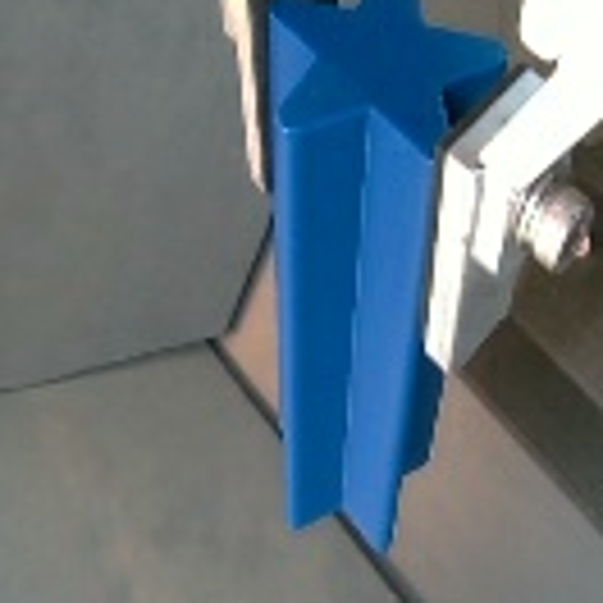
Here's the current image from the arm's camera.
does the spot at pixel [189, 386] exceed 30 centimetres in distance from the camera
Yep.
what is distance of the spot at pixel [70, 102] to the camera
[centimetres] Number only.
45.7
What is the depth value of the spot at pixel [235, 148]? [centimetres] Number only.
46.6
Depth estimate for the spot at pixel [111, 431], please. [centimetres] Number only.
50.1
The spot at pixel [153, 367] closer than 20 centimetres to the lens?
Nope.
